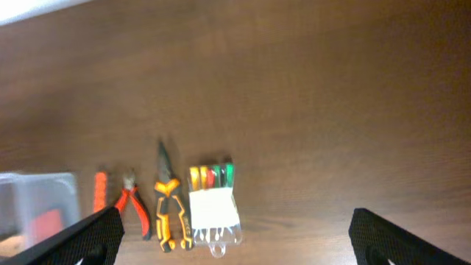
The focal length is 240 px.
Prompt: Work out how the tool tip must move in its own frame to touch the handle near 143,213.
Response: 5.6 inches left, 7.8 inches down, 8.3 inches forward

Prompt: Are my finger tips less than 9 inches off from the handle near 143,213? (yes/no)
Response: no

